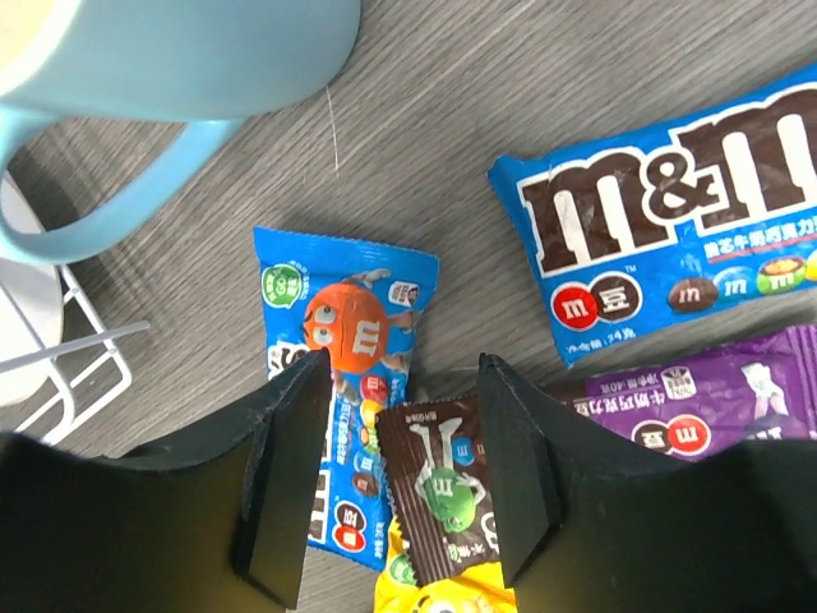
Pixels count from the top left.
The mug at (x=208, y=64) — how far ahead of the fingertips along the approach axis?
roughly 2.4 cm
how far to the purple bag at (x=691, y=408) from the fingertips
roughly 8.3 cm
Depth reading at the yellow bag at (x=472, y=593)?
roughly 17.4 cm
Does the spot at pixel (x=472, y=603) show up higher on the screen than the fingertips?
no
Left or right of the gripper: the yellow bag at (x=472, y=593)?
right
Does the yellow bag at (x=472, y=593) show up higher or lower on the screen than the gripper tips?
lower
